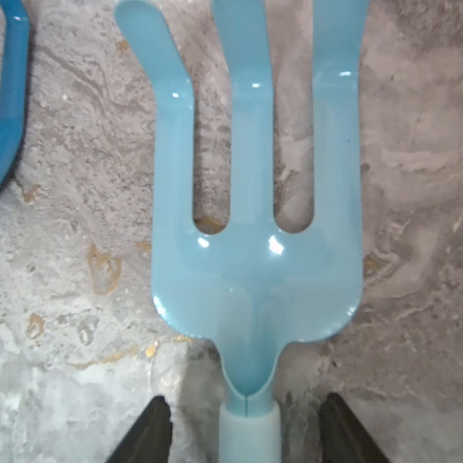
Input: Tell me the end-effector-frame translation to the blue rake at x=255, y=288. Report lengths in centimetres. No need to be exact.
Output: 0 cm to the right, then 3 cm up, then 2 cm forward.
